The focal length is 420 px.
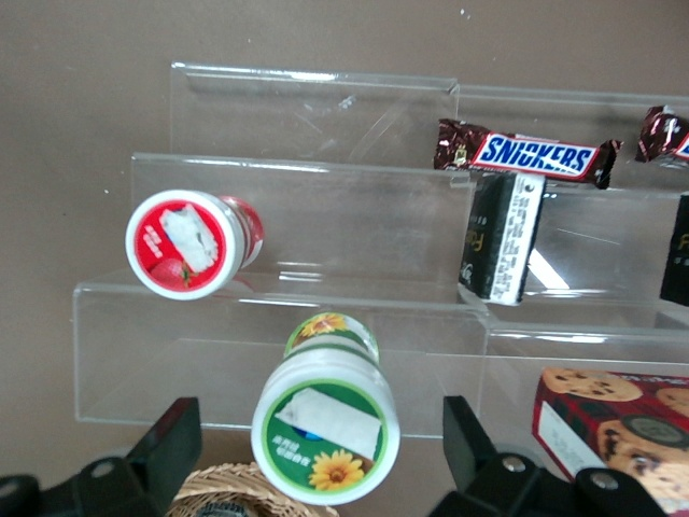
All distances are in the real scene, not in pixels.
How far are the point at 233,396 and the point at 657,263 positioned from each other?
37.7 centimetres

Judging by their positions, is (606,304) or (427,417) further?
(606,304)

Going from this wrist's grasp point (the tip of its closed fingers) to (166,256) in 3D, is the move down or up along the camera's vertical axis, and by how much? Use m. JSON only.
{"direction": "up", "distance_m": 0.054}

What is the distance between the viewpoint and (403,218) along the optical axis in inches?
14.55

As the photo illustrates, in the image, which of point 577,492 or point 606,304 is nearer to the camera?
point 577,492

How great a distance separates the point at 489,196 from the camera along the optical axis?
9.68 inches

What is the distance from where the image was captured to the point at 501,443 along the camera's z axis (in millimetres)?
245

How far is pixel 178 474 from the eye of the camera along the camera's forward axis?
12.0cm

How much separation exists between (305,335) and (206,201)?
0.081 meters

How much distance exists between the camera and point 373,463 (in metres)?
0.149

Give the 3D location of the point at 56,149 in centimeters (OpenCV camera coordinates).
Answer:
(-25.7, -9.6, 36.0)

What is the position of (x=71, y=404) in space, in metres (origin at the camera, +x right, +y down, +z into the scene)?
(-0.261, 0.137, 0.386)

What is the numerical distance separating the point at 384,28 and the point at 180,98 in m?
0.186

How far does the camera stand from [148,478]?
0.105m

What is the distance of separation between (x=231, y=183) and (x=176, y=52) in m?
0.122

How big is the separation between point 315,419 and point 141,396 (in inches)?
5.98

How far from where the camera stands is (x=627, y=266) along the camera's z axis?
0.371 metres

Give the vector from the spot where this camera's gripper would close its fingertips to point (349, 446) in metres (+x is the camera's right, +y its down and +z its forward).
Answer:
(0.010, 0.014, -0.007)

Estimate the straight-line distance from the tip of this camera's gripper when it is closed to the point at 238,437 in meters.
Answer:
0.279

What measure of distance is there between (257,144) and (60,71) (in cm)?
17.9

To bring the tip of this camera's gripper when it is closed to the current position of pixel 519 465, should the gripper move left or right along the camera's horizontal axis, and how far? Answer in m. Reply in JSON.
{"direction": "right", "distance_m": 0.049}

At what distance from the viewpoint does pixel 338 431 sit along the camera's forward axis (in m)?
0.147

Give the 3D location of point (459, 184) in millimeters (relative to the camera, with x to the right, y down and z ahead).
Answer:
(92, -62, 348)

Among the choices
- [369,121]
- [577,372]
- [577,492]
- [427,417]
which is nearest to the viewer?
[577,492]

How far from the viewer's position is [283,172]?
1.195 feet

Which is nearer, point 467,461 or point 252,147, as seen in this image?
point 467,461

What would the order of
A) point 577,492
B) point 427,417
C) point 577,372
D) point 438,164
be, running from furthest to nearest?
point 438,164
point 427,417
point 577,372
point 577,492
